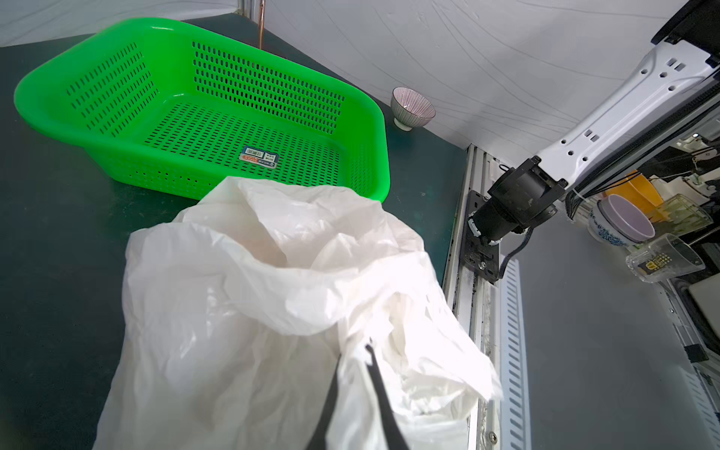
Prompt: What's the camera-distance offset of the point at [525, 182] beyond the point at [346, 303] (mm)? Reply in plain English.
Response: From the camera, the point at [525, 182] is more distant than the point at [346, 303] by 270 mm.

Prompt: How much more distant from the viewpoint is the point at [327, 122] than the point at [648, 70] (mm)? Reply in plain English.
Response: Seen from the camera, the point at [327, 122] lies further off than the point at [648, 70] by about 176 mm.

Prompt: What's the depth to the point at [486, 392] (mm)? Reply in plain English.
Response: The distance from the camera to the point at [486, 392] comes out to 96 mm.

Prompt: Pick the farther one: the point at [629, 386] or the point at [505, 364]. Reply in plain English.
Response: Of the point at [629, 386] and the point at [505, 364], the more distant from the viewpoint is the point at [629, 386].

